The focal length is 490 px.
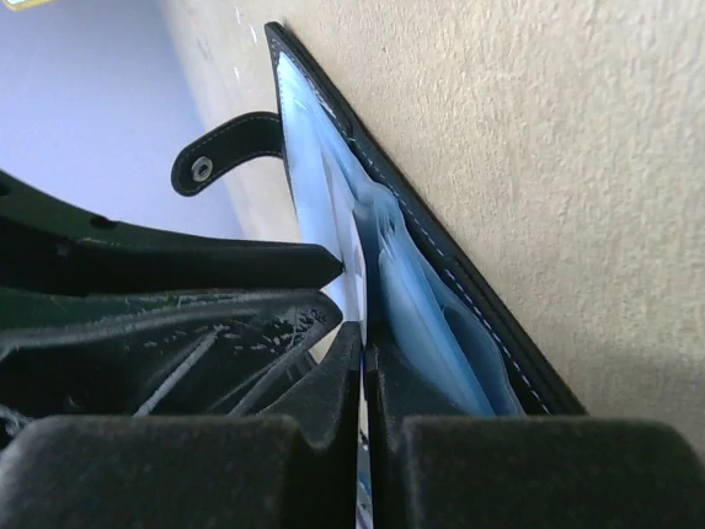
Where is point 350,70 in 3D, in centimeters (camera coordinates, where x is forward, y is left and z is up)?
(11.2, 0.1, 4.4)

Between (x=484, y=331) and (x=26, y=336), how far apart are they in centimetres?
11.6

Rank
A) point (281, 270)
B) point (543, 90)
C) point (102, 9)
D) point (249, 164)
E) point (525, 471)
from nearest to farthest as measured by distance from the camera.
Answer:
point (525, 471) < point (543, 90) < point (281, 270) < point (249, 164) < point (102, 9)

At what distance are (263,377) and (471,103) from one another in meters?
0.107

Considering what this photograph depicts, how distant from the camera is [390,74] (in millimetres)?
94

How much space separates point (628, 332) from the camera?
0.058 m

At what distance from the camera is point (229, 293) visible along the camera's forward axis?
0.459ft

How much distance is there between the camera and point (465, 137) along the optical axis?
7.7 cm

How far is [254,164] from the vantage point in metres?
0.327

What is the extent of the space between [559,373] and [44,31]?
707 millimetres

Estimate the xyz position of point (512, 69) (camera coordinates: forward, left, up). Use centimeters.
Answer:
(6.2, -2.1, 2.5)

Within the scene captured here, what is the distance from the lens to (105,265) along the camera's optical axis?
161 mm

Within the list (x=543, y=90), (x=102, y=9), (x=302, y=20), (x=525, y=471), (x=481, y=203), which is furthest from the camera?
(x=102, y=9)

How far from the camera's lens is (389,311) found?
119mm

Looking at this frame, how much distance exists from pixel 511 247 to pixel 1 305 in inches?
5.04

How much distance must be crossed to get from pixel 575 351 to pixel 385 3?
0.067m

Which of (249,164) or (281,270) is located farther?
(249,164)

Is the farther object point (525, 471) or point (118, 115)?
point (118, 115)

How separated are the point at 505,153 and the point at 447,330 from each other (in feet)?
0.131

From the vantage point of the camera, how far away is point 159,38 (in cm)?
62.2

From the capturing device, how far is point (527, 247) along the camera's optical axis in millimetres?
72

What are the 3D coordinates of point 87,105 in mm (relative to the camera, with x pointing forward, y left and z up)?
(614, 330, 198)
